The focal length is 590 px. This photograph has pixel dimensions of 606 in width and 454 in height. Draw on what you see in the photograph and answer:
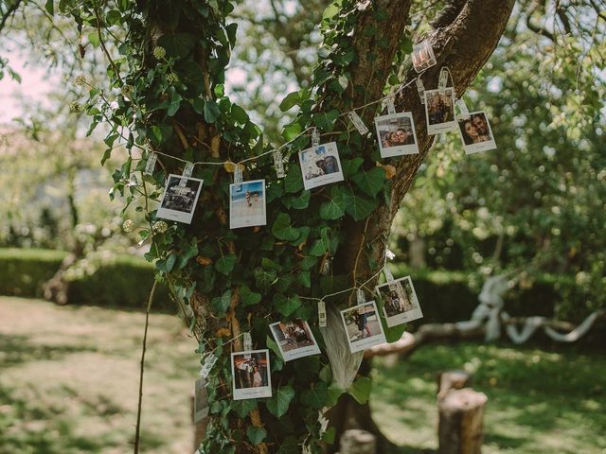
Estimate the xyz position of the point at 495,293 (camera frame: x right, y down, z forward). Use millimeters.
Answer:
(3123, 1082, 9516)

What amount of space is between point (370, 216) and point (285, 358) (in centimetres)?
54

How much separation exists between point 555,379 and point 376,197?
23.9 ft

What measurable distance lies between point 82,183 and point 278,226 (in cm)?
1164

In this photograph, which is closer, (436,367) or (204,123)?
(204,123)

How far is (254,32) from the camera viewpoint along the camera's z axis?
7.08 meters

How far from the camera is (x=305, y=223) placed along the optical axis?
1898 mm

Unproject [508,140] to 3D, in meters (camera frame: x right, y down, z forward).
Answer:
(2.34, -0.98, 6.66)

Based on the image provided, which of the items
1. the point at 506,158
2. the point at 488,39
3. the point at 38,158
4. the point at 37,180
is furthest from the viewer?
the point at 37,180

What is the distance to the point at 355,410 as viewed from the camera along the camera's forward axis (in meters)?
4.89

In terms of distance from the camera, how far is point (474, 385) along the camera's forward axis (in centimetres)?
779

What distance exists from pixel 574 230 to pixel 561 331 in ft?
13.8

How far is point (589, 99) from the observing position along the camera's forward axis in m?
3.06

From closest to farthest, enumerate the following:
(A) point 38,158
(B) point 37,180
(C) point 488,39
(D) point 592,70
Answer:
1. (C) point 488,39
2. (D) point 592,70
3. (A) point 38,158
4. (B) point 37,180

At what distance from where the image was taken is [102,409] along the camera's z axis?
6.36m

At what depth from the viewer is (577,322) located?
998cm

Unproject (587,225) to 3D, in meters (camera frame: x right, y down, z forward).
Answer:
(3.09, -0.02, 6.37)

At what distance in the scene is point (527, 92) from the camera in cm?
600

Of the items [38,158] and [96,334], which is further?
[96,334]

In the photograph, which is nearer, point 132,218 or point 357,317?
point 357,317

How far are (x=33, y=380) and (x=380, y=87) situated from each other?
275 inches

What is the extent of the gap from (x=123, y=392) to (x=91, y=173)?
8.07 metres

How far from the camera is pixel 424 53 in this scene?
1.89 metres
